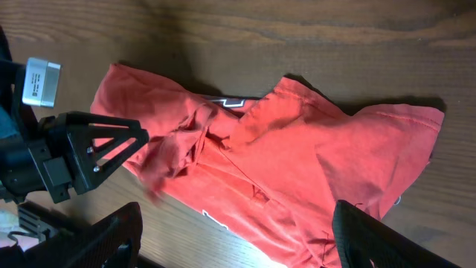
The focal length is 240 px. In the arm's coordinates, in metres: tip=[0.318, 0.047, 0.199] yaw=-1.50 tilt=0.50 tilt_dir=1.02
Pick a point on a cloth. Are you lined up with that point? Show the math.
Cloth: at (260, 164)
Going straight down, the gripper lands at: (304, 145)
Error right in the image ≈ -0.049 m
Error up in the image ≈ -0.029 m
Image right, in the arm's axes = (cos(yaw), sin(yaw)) = (cos(-1.50), sin(-1.50)) = (0.071, -0.997)
Image up, in the arm's axes = (-sin(yaw), cos(yaw)) = (0.997, 0.071)
Move = error right * image right + error up * image up = -0.049 * (0.071, -0.997) + (-0.029) * (0.997, 0.071) = (-0.032, 0.047) m
Goal = tip + move = (0.318, 0.047) + (-0.032, 0.047) = (0.286, 0.094) m
Distance to move = sqrt((-0.032)^2 + 0.047^2) = 0.057 m
Lined up (within 0.02 m)? 0.057 >= 0.02, so no
